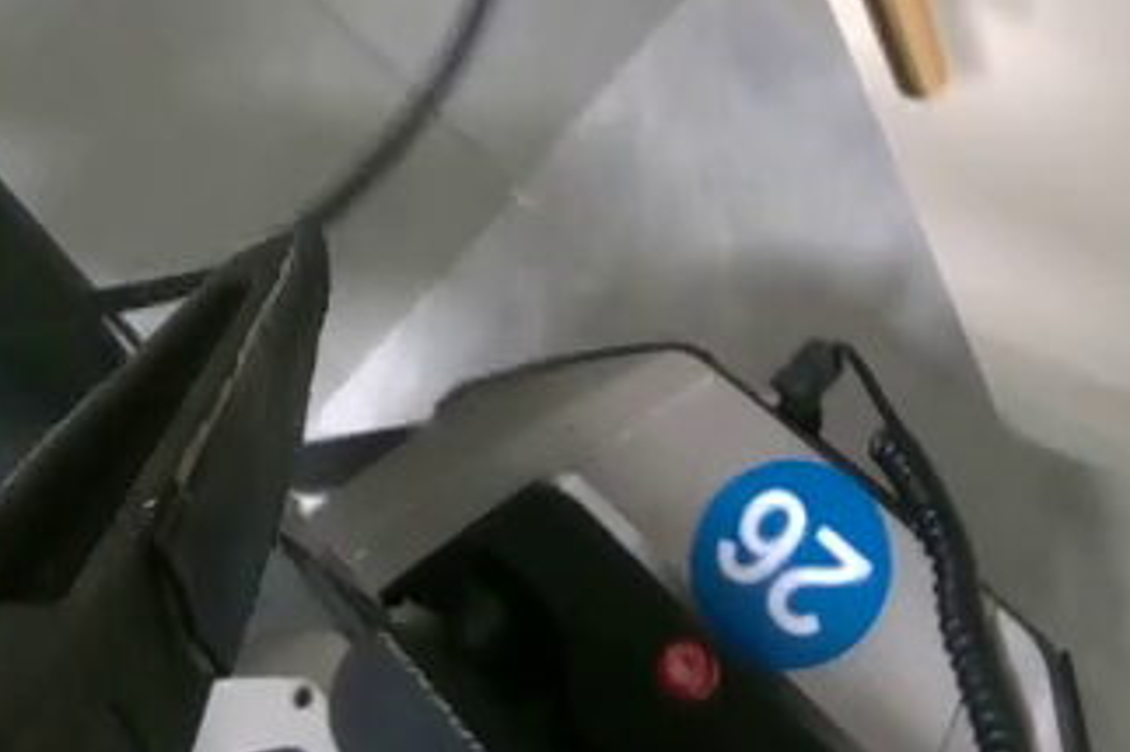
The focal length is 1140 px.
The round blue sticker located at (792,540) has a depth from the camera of 575 millimetres.
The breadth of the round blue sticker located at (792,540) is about 102 millimetres.
